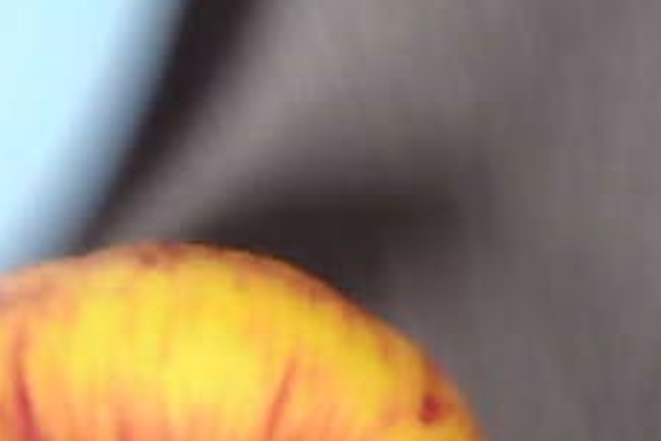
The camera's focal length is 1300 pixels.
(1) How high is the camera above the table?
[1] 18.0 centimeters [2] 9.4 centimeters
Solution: 1
